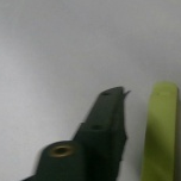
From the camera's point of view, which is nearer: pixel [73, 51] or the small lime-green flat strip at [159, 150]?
the small lime-green flat strip at [159, 150]
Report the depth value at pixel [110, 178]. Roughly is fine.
7 cm
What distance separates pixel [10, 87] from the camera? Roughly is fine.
16 cm
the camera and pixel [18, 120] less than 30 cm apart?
yes
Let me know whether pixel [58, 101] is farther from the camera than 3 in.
yes
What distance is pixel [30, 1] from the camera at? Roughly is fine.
21 cm
